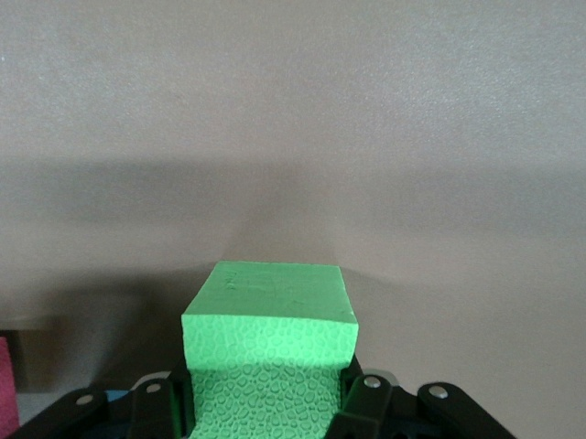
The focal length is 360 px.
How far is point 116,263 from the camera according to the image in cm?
17.6

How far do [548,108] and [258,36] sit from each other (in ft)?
0.429

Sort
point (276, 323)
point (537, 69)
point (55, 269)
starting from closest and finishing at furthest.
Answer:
point (276, 323)
point (537, 69)
point (55, 269)

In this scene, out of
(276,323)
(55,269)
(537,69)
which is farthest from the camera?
(55,269)

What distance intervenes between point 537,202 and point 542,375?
0.094m

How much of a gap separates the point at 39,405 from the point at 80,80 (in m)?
0.177

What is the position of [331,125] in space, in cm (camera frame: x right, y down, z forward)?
(1.6, -4.3, 15.9)

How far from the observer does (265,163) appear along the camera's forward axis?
0.535ft

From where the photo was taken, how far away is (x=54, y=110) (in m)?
0.161

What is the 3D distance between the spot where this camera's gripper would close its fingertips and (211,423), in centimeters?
4.7

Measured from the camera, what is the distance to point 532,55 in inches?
5.92

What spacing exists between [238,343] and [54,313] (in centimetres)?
12.5

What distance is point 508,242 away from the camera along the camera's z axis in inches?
6.66

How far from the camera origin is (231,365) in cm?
12.0

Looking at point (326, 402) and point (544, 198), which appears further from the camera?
point (544, 198)

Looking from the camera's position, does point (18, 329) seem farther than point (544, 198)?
Yes

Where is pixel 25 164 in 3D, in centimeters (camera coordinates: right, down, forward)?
(-12.8, -2.7, 16.6)

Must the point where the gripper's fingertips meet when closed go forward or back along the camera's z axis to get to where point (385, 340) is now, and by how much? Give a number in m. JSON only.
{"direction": "forward", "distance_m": 0.019}

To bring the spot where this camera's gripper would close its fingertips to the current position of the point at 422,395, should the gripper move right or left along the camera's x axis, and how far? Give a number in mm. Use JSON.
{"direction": "right", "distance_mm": 49}

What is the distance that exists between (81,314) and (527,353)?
0.765 feet

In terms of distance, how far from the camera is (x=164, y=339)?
18.4 centimetres

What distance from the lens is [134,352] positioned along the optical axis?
18.7cm

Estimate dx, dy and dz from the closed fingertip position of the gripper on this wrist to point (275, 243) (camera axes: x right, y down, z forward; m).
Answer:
(0.001, -0.049, 0.007)

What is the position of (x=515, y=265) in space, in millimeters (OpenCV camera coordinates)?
(107, 22, 172)

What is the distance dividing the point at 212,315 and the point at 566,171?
16.7 centimetres

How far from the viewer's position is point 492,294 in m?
0.176

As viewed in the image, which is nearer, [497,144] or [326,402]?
[326,402]
